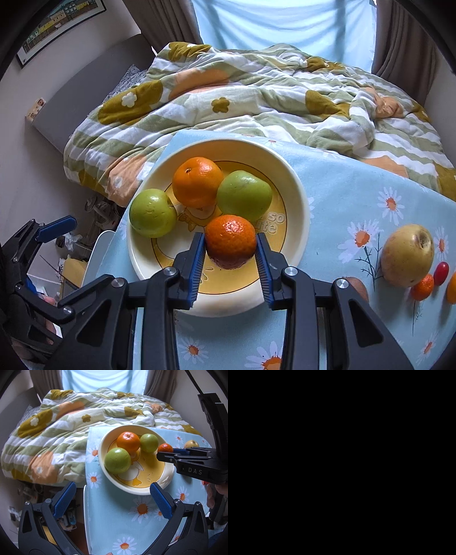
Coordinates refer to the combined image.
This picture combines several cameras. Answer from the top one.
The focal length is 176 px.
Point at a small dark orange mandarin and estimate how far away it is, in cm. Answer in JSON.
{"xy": [230, 241], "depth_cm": 10.1}
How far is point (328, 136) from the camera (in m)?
0.372
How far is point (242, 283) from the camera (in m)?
0.156
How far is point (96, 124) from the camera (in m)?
0.584
